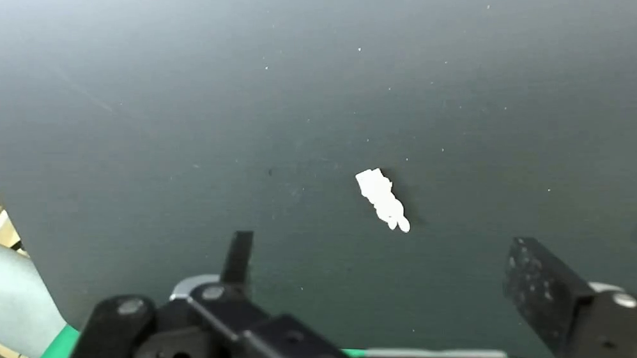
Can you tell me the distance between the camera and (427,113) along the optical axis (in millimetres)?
586

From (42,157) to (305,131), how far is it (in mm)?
448

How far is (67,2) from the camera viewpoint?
2.011ft

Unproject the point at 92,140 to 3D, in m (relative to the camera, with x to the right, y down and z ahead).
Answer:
(-0.347, -0.060, 0.706)

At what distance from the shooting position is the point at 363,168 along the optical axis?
25.03 inches

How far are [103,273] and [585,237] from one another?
776mm

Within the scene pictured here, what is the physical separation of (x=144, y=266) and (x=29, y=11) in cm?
43.0

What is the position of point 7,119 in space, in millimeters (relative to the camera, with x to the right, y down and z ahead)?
(-493, -94, 724)

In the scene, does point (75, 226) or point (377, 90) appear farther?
point (75, 226)

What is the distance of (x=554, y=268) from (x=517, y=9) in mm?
456

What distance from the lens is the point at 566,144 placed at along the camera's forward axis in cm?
57.0

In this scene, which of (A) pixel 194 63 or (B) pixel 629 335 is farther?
(A) pixel 194 63

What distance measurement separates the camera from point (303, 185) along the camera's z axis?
2.184 feet

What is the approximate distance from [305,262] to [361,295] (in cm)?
10.4

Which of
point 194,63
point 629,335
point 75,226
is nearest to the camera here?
point 629,335

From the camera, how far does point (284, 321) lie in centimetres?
9.6

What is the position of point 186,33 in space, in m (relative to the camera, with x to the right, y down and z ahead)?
(-0.170, -0.186, 0.601)

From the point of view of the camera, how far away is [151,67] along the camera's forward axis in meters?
0.632

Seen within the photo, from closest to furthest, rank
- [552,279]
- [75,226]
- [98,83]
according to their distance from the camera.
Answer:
[552,279]
[98,83]
[75,226]

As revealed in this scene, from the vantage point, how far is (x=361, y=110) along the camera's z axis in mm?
600

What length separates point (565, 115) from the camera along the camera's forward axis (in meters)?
0.554

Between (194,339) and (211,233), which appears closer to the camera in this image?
(194,339)

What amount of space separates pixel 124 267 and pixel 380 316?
455 mm
